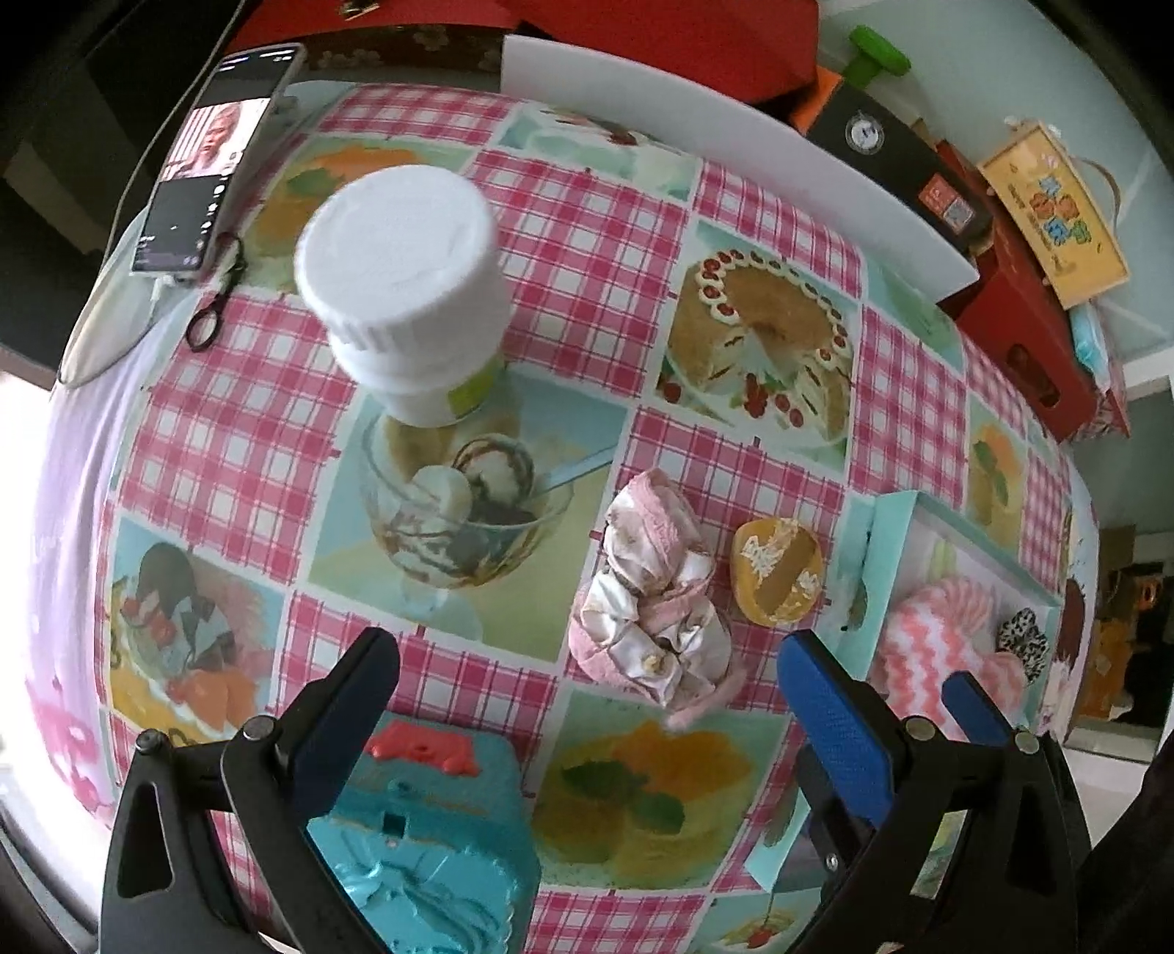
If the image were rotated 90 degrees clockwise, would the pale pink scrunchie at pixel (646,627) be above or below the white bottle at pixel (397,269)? below
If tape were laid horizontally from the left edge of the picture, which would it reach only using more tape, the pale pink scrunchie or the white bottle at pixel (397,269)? the pale pink scrunchie
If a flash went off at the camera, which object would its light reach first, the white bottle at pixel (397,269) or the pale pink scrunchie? the white bottle
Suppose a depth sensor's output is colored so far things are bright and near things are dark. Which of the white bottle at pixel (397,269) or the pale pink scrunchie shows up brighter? the pale pink scrunchie
